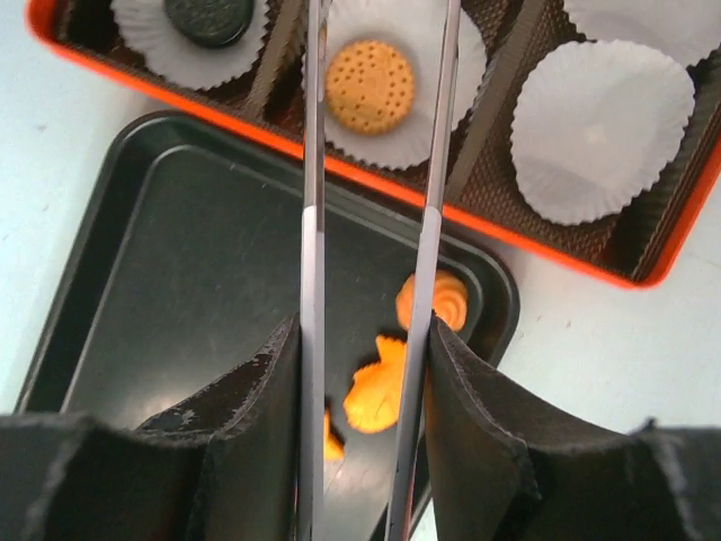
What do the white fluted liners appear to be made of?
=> The white fluted liners appear to be made of paper.
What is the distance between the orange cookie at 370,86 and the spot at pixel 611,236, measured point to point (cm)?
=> 15.7
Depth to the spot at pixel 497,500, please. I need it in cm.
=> 6.0
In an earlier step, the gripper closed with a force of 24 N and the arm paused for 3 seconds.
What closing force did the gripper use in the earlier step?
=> The gripper used a closing force of 24 N in the earlier step.
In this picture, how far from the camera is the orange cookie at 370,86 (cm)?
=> 25.6
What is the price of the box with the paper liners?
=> The price of the box cannot be determined from the photo.
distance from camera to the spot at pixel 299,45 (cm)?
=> 24.3
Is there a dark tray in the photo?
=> Yes, there is a dark tray in the photo.
